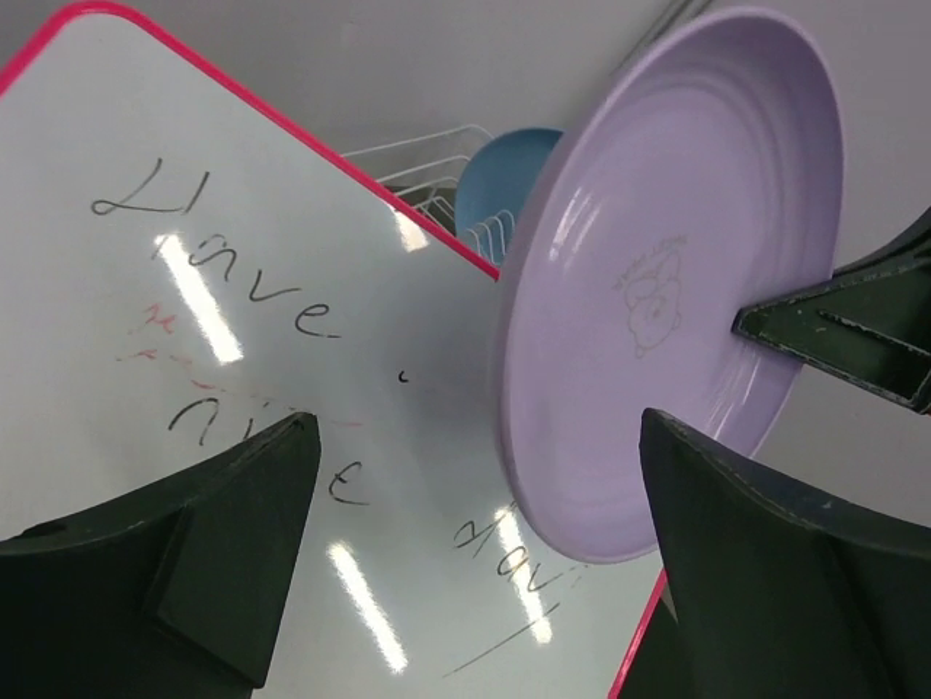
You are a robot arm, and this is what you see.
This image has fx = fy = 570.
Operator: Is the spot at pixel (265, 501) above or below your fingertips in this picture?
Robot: below
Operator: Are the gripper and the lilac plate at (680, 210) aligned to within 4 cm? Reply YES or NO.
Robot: NO
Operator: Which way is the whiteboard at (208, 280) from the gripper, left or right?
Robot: left
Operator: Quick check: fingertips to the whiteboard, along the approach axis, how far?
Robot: 10.8 cm
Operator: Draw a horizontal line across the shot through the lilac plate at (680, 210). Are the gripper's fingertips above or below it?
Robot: below
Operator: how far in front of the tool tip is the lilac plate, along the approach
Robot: 9.8 cm
